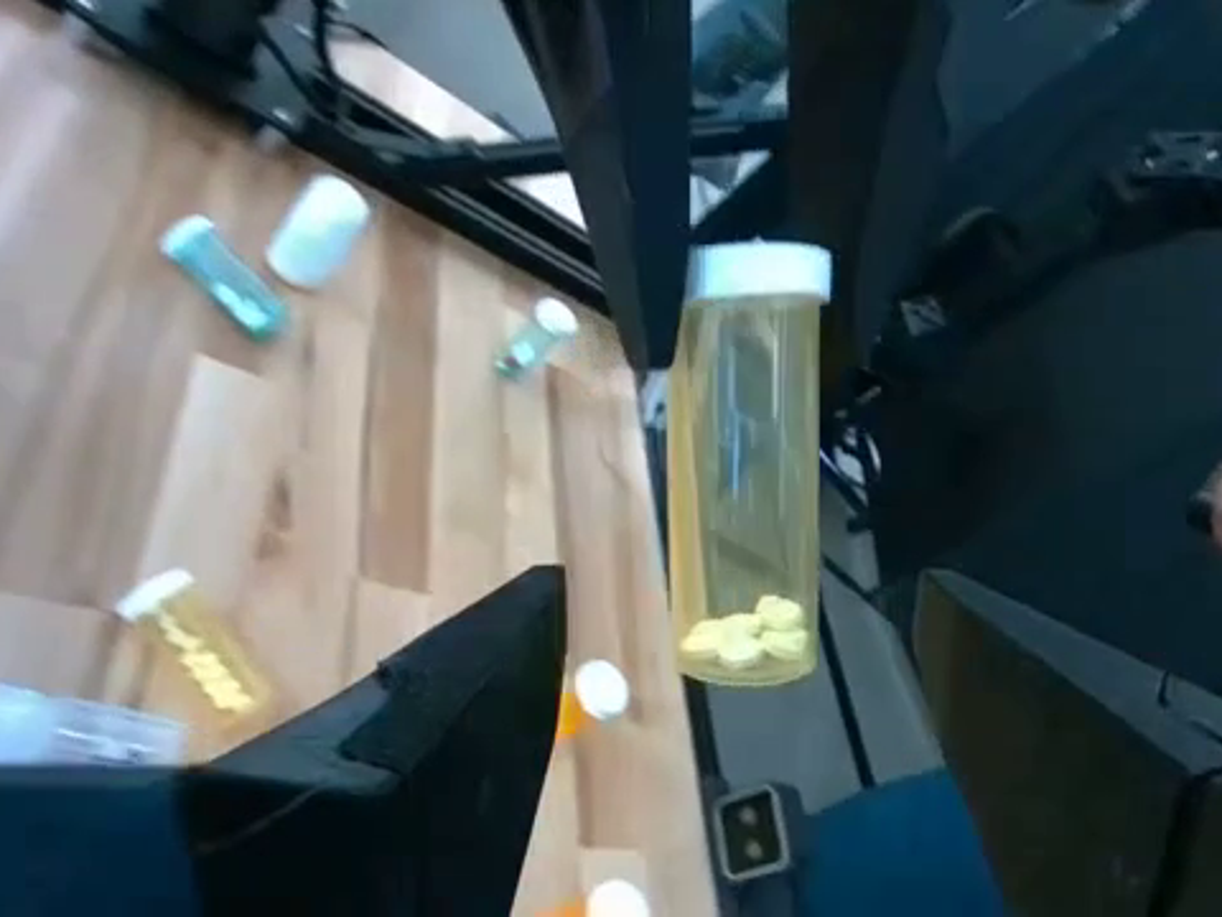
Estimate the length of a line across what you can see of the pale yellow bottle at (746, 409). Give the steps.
Physical span ≈ 6.8 cm
Edge pixels: (736, 684), (753, 244)
Span in pixels = √((753 − 736)² + (684 − 244)²) = 440 px
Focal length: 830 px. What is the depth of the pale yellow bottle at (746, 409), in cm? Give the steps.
Depth = focal length × physical span ÷ span in pixels = 830 × 6.8 ÷ 440 = 12.8 cm
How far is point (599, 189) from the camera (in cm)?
12.8
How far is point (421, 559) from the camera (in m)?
0.440
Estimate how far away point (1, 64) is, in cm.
41.2
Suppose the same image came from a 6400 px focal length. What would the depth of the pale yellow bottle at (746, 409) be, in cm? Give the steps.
Depth = focal length × physical span ÷ span in pixels = 6400 × 6.8 ÷ 440 = 98.9 cm
